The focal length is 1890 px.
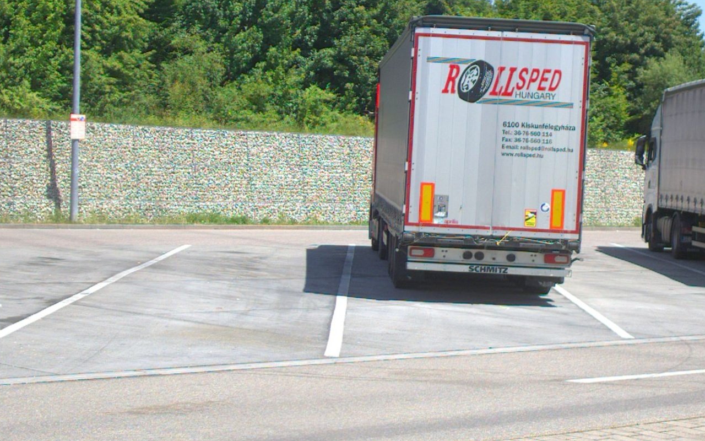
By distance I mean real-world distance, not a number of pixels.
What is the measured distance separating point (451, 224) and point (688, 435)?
15286 millimetres

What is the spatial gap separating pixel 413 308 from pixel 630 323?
3020mm

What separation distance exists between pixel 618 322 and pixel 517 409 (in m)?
10.9

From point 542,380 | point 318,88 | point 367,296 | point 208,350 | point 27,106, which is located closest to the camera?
point 542,380

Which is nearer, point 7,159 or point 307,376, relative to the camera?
point 307,376

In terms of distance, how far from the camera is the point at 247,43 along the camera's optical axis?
56.6 meters

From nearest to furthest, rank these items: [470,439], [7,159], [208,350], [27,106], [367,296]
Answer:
[470,439], [208,350], [367,296], [7,159], [27,106]

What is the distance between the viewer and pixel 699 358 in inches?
764

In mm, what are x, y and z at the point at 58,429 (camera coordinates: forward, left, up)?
(12696, 1980, -1394)

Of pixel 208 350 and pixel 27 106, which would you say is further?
pixel 27 106

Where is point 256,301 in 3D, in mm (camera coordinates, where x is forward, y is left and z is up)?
(25450, 1294, -1078)

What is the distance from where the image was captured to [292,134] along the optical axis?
178ft

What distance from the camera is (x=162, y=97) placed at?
175 feet

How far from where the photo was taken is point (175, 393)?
15018 mm

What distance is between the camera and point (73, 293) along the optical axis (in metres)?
25.4

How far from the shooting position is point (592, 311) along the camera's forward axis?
26.2m

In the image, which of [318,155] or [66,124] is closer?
[66,124]

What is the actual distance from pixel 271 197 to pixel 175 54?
5.71 metres

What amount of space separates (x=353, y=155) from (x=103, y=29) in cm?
833

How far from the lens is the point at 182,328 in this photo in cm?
2132

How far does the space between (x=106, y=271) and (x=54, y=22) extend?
23.0 m

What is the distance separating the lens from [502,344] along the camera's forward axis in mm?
21042

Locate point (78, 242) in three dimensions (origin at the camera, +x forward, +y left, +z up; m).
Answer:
(38.61, 5.59, -0.46)
